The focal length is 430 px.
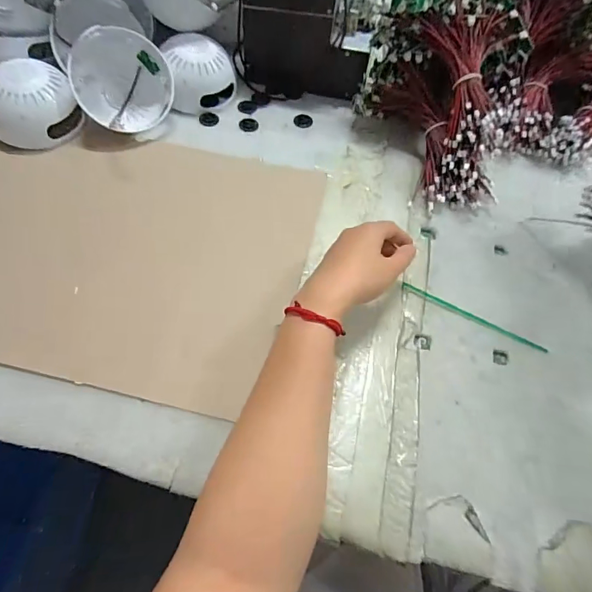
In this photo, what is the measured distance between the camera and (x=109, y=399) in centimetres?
38.9

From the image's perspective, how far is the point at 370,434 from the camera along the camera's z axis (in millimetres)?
388

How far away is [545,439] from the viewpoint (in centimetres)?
40.8

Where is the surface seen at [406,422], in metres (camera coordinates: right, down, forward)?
(0.101, 0.116, 0.397)

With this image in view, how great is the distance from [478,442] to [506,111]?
0.42 m

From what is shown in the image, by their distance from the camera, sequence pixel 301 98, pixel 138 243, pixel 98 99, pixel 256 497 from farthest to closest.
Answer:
pixel 301 98 → pixel 98 99 → pixel 138 243 → pixel 256 497

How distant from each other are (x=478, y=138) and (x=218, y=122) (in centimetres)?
32.5

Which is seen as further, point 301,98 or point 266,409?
point 301,98

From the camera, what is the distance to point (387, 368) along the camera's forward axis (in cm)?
42.1

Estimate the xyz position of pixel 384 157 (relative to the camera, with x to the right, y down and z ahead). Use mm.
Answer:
(116, -181, 563)

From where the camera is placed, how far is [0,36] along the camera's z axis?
1.718 feet

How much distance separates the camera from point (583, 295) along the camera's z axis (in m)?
0.49

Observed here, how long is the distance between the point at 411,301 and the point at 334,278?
0.417ft

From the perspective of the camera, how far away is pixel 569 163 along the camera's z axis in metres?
0.58

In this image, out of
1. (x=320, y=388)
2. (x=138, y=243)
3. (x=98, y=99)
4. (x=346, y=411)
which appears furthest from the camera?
(x=98, y=99)

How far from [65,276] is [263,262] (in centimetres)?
20.1

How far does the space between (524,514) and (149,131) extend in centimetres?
57.2

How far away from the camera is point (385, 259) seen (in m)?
0.40

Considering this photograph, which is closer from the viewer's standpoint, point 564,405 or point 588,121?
point 564,405

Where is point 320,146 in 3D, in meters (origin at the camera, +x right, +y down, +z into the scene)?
(0.032, -0.194, 0.560)

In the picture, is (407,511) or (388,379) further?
(388,379)

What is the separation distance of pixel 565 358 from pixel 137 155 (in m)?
0.54

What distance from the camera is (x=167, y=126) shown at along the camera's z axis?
1.813 feet
